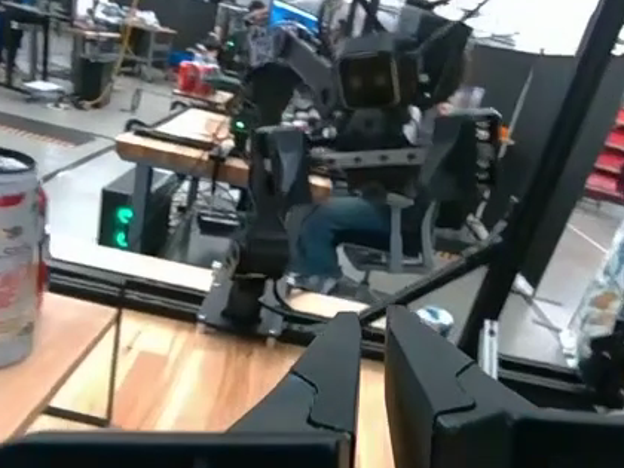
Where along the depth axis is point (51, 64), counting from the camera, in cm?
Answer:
about 517.0 cm
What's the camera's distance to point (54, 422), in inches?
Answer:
about 19.8 in
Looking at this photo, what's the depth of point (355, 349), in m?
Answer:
about 0.083 m
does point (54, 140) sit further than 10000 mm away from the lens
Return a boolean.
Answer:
false
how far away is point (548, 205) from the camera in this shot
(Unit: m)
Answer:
about 0.660 m
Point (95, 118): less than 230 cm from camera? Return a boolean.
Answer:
false
